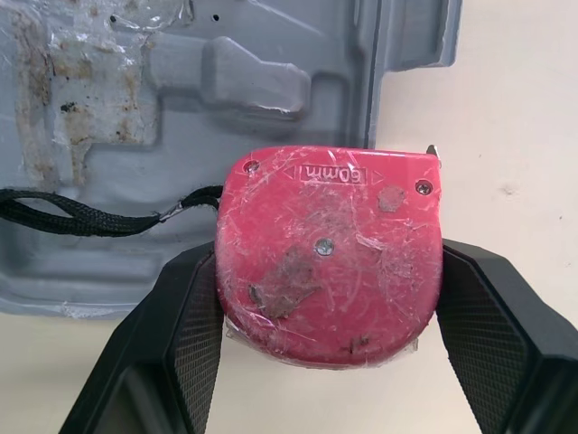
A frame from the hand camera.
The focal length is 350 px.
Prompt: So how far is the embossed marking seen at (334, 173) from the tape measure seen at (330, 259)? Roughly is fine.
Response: That's roughly 2 centimeters.

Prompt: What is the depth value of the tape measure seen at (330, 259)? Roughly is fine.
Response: 8 centimeters or so.

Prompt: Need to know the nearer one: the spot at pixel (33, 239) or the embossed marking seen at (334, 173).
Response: The embossed marking seen at (334, 173) is closer to the camera.

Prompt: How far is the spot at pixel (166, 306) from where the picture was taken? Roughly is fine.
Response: Estimated at 7 centimeters.

